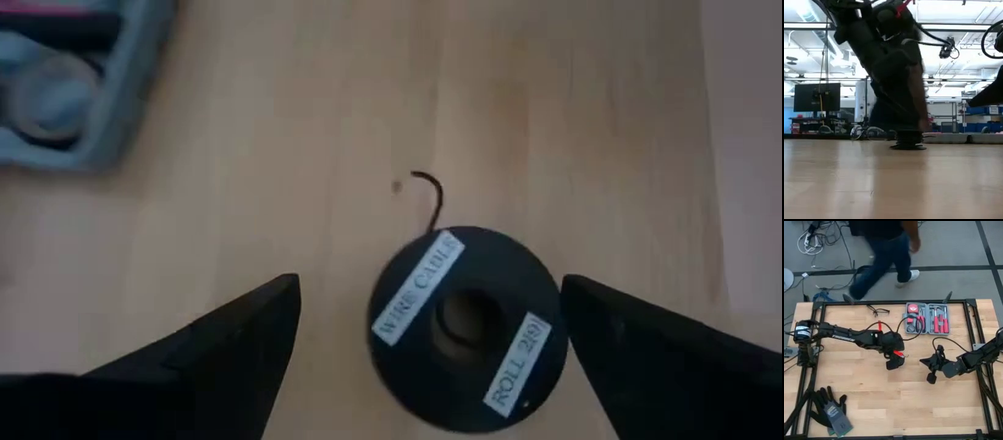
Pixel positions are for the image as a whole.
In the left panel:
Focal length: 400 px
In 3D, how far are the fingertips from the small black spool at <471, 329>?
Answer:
3.3 cm
